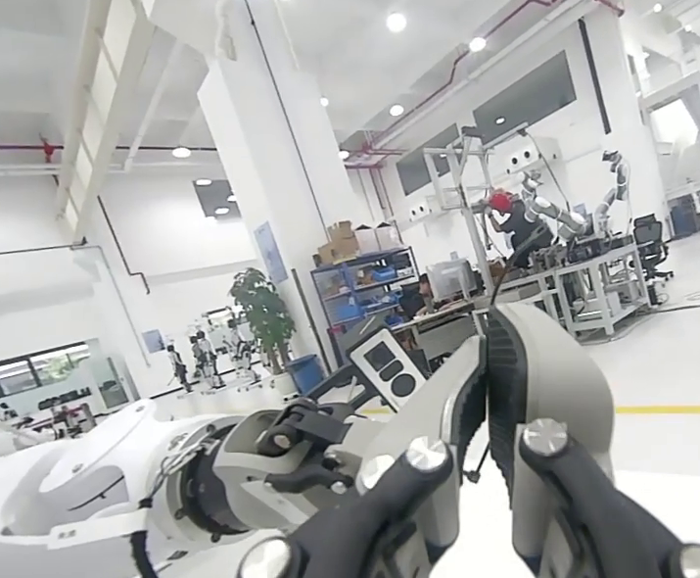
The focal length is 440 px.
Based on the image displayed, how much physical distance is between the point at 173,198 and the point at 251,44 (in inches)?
132.94

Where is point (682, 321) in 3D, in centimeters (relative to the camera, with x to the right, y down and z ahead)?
(305.5, 27.8, 333.1)

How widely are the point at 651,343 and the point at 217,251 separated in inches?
271.43

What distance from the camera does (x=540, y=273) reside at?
4.02m

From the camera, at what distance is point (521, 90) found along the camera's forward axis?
7.13 metres

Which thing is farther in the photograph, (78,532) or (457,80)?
(457,80)

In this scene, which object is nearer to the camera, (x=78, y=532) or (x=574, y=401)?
(x=574, y=401)

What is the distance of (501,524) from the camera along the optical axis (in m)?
0.58

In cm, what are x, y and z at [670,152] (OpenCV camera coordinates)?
(487.5, -216.5, 579.6)

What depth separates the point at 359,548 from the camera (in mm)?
71

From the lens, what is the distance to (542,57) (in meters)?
6.89

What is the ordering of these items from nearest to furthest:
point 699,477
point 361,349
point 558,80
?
point 361,349
point 699,477
point 558,80

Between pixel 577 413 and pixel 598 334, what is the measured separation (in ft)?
14.95

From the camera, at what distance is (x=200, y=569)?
2364 millimetres

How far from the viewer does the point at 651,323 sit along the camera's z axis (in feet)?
11.78

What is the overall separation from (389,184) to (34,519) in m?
7.75

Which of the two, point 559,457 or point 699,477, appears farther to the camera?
point 699,477

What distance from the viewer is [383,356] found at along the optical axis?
0.30 m

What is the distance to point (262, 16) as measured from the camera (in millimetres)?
5659

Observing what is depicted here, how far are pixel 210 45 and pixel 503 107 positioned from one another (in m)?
4.33

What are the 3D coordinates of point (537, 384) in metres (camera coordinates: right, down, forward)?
(0.041, 0.021, 0.086)

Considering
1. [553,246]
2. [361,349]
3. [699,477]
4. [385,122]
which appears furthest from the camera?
[385,122]

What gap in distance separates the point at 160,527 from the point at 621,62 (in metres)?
8.13
